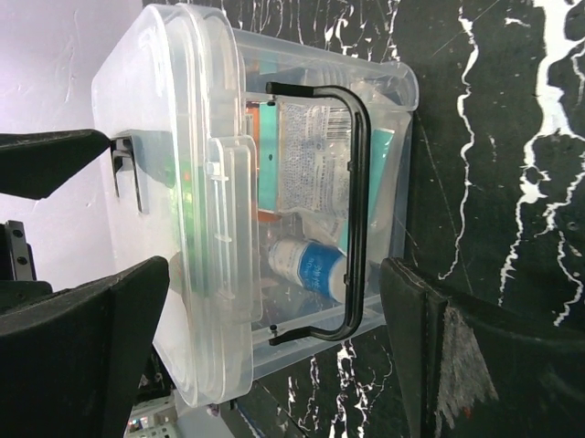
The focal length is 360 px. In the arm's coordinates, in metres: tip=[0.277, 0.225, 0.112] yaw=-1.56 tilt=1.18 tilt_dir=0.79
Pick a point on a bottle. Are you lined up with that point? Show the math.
Bottle: at (312, 265)
Where the gripper would land, going straight down: (273, 262)
Error right in the image ~ -0.061 m (as if seen from straight overhead; perspective puts the point's pixel right of the landing spot)
Error up in the image ~ -0.025 m
Image right, in the arm's axes = (cos(yaw), sin(yaw)) = (cos(-1.56), sin(-1.56)) = (0.011, -1.000)
Image up, in the arm's axes = (-sin(yaw), cos(yaw)) = (1.000, 0.011)
Move = error right * image right + error up * image up = -0.061 * (0.011, -1.000) + (-0.025) * (1.000, 0.011) = (-0.026, 0.061) m
Goal = tip + move = (0.277, 0.225) + (-0.026, 0.061) = (0.251, 0.286) m
Length of the move = sqrt((-0.026)**2 + 0.061**2) = 0.066 m
Lined up (within 0.02 m)? 0.066 >= 0.02, so no
